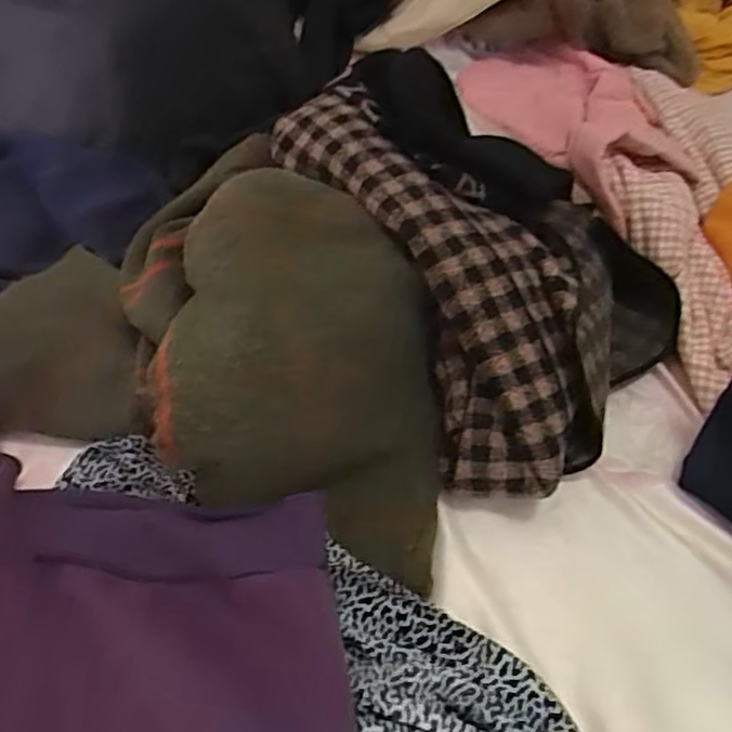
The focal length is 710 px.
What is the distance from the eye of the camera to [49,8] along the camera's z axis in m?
0.651

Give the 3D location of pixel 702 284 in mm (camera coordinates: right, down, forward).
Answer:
(309, -75, 656)

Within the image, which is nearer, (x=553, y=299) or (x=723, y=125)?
(x=553, y=299)

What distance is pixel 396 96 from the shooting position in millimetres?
632

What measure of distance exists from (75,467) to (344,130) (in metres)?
0.342

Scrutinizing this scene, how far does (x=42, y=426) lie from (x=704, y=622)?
0.501 m

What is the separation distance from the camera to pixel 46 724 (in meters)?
0.386

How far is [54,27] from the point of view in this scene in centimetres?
65.0

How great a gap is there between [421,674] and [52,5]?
645mm

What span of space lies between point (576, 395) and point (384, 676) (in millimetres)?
250

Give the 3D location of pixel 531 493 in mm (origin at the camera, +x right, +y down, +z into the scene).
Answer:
(118, 91, 509)

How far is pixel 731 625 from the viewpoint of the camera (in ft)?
1.594

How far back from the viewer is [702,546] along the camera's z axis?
531 mm

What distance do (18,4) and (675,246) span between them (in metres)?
0.641

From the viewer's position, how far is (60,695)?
39.3 cm

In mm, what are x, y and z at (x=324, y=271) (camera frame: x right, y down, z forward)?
(-29, -65, 492)

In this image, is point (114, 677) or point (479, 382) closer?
point (114, 677)

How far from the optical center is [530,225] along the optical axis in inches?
23.79

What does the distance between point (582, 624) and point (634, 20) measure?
817 mm

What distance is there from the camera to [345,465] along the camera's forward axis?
0.484 m

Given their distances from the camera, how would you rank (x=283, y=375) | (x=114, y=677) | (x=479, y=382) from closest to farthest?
(x=114, y=677) < (x=283, y=375) < (x=479, y=382)

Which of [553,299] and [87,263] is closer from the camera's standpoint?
[553,299]

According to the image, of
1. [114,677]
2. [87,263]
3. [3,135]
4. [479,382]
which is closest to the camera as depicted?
[114,677]
